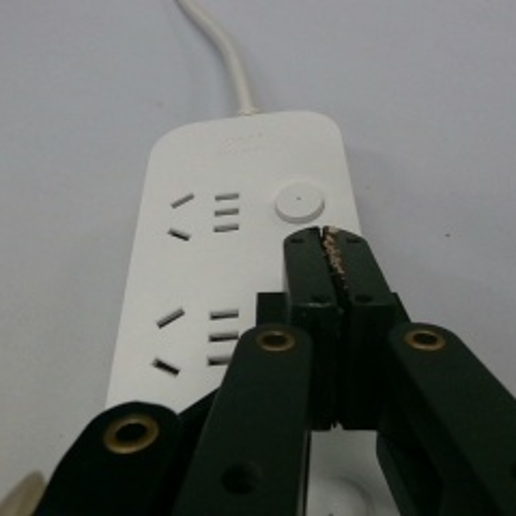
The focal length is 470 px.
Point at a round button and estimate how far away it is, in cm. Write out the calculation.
Location: (299, 201)
Endpoints: (276, 203), (323, 203)
Size in the image = 323 - 276 = 47 px
Physical size ≈ 1.4 cm
Depth = focal length * physical size / size in the image = 470 * 1.4 / 47 = 14.0 cm
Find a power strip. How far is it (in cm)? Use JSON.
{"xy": [248, 181], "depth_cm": 14.6}
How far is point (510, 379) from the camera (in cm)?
13.1
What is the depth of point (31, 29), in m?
0.309
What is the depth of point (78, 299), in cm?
16.6
